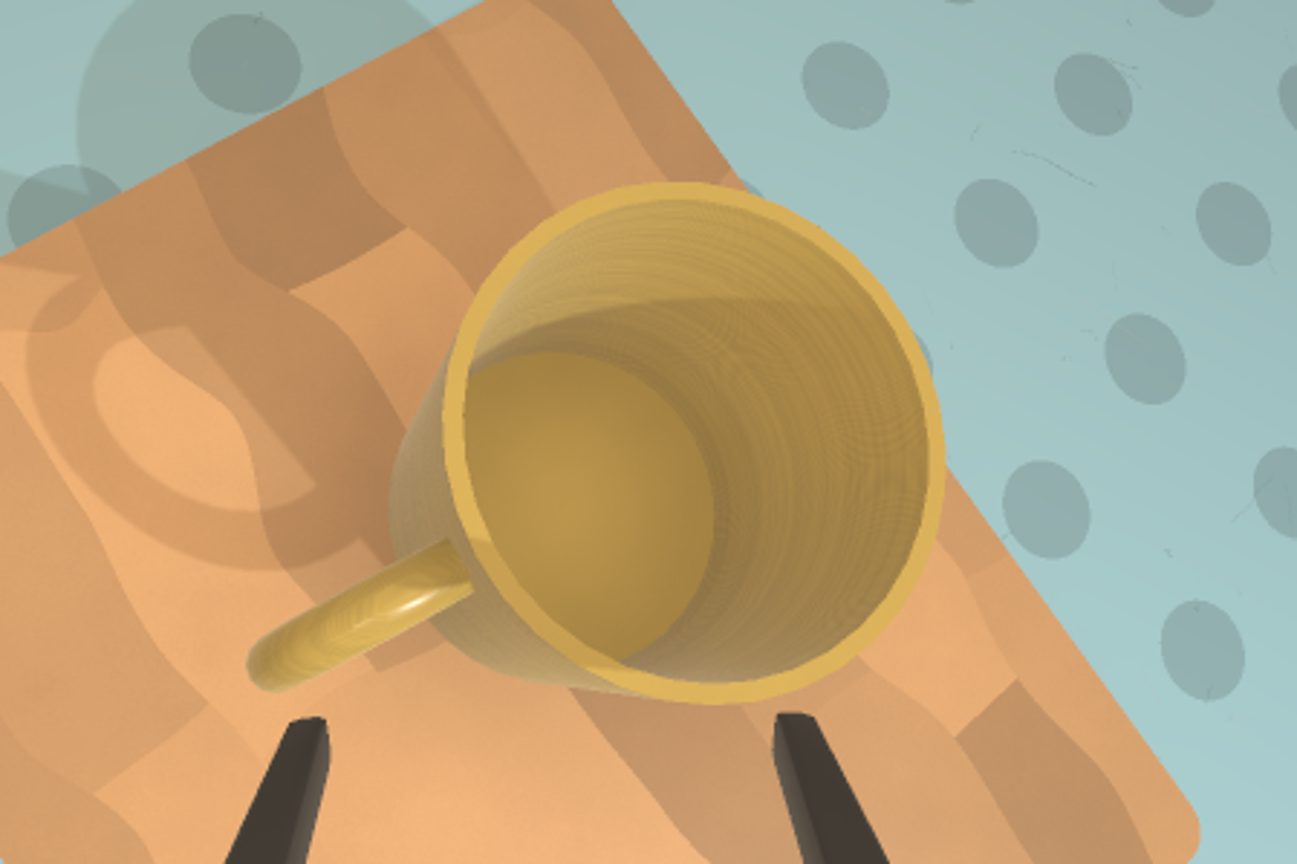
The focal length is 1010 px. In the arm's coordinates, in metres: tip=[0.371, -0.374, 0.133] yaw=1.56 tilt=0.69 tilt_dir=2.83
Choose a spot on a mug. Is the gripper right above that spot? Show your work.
Mug: at (657, 463)
Where the gripper would land if lowered vertically: (446, 699)
Offset right in the picture: about 0.050 m
Offset up in the picture: about 0.055 m
Picture right, in the arm's axes = (cos(yaw), sin(yaw)) = (cos(1.56), sin(1.56)) = (0.011, 1.000)
Picture up, in the arm's axes = (-sin(yaw), cos(yaw)) = (-1.000, 0.011)
Move = offset right * picture right + offset up * picture up = 0.050 * (0.011, 1.000) + 0.055 * (-1.000, 0.011) = (-0.054, 0.051) m
Goal = tip + move = (0.371, -0.374) + (-0.054, 0.051) = (0.317, -0.323) m
Distance to move = sqrt((-0.054)^2 + 0.051^2) = 0.074 m
Lined up (within 0.02 m)? 0.074 >= 0.02, so no
